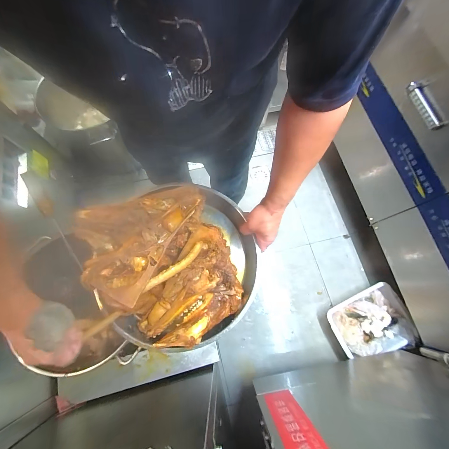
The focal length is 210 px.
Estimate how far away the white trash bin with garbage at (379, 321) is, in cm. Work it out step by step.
Edges: (339, 343), (406, 309)
True size ≈ 34.2 cm
Apparent size = √((406 - 339)² + (343 - 309)²) = 75 px
Distance from the camera = focal length × true size / apparent size = 210 × 34.2 / 75 = 95.8 cm
